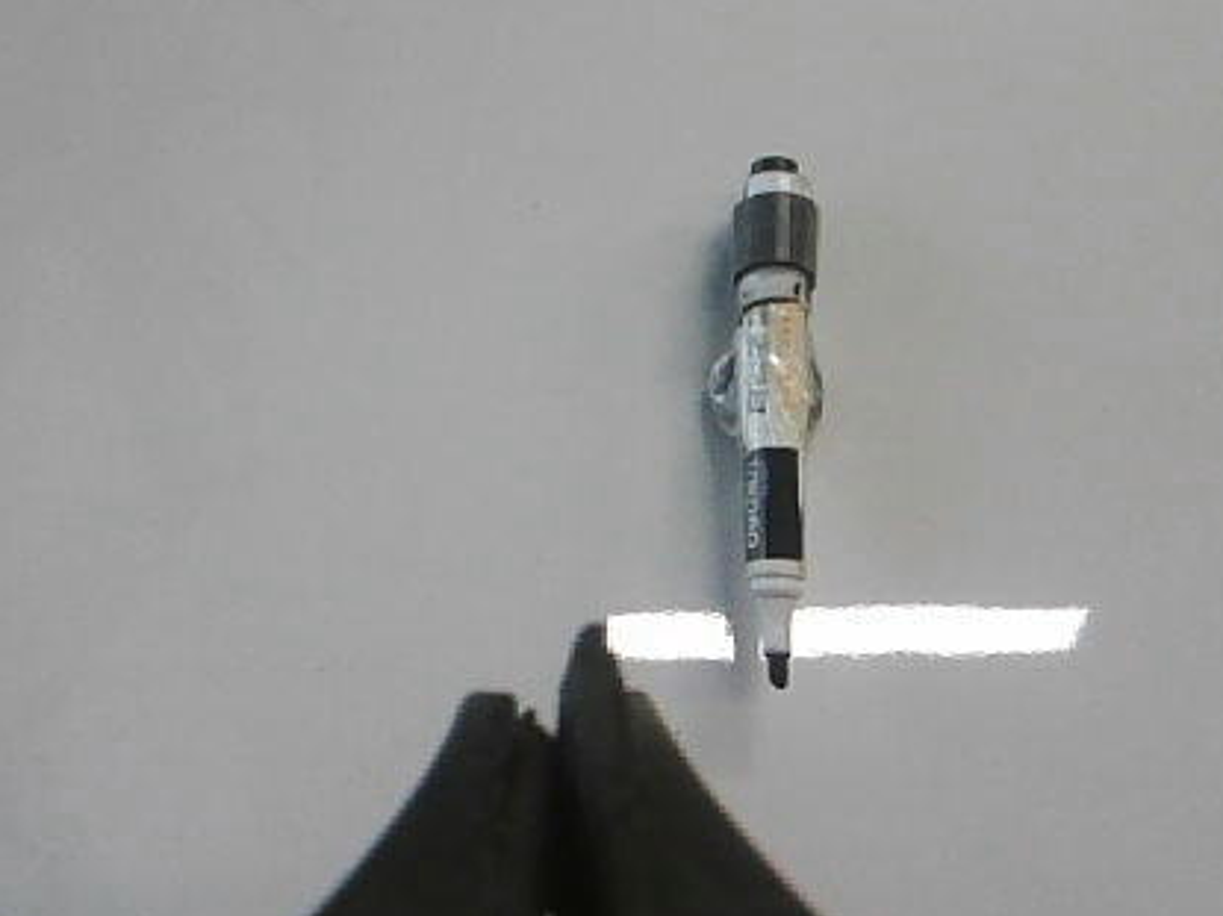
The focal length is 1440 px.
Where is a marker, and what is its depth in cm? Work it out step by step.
Location: (767, 384)
Edge pixels: (766, 157), (766, 670)
Size in the image = 670 - 157 = 513 px
True size ≈ 13.3 cm
Depth = focal length × true size / size in the image = 1440 × 13.3 / 513 = 37.3 cm
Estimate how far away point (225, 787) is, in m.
0.366
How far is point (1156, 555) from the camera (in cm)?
38.3
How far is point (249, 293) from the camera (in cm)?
38.9
